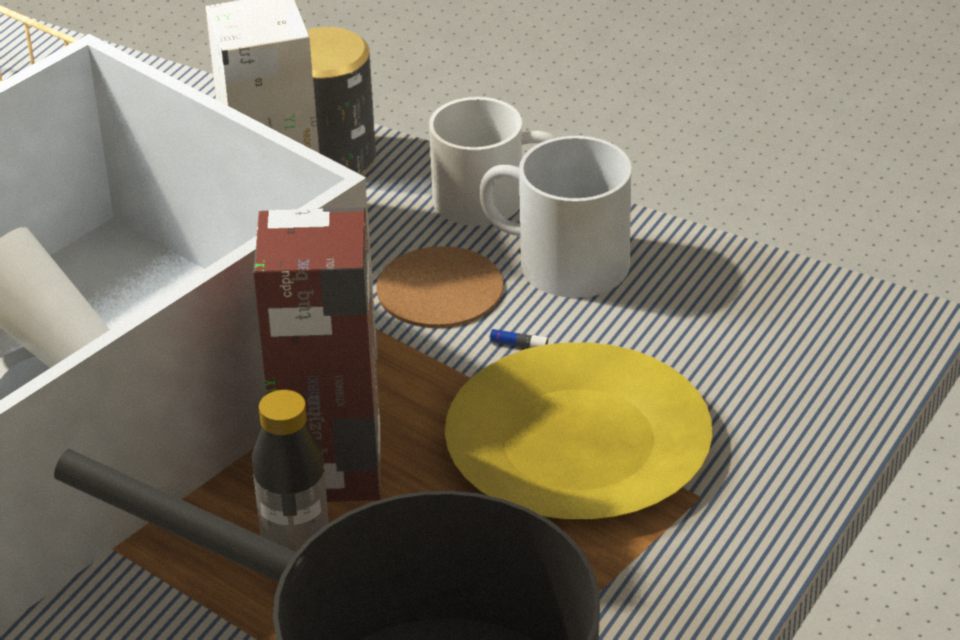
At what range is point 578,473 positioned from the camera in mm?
1733

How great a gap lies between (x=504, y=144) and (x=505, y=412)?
10.07 inches

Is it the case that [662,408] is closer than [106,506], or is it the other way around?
[106,506]

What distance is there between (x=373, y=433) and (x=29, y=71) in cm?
42.0

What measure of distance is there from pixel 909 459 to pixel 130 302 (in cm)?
144.3

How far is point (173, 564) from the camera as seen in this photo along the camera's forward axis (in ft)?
5.502

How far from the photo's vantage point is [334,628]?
62.43 inches

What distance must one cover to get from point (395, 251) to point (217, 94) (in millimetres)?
189

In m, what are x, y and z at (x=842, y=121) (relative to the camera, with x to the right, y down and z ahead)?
(0.548, -0.300, 3.663)

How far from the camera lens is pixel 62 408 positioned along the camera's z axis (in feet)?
5.214

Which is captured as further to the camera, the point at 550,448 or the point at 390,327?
the point at 390,327

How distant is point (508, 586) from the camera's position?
5.223 feet

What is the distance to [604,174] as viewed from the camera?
1.915 m

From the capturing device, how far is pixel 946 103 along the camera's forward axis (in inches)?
145.42

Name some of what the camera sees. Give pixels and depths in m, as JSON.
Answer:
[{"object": "coaster", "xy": [439, 287], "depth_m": 1.905}, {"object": "bottle", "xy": [288, 472], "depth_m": 1.594}]

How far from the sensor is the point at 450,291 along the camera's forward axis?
74.82 inches

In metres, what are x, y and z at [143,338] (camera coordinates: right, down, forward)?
(-0.225, 0.012, 1.622)

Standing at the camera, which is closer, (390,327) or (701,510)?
(701,510)
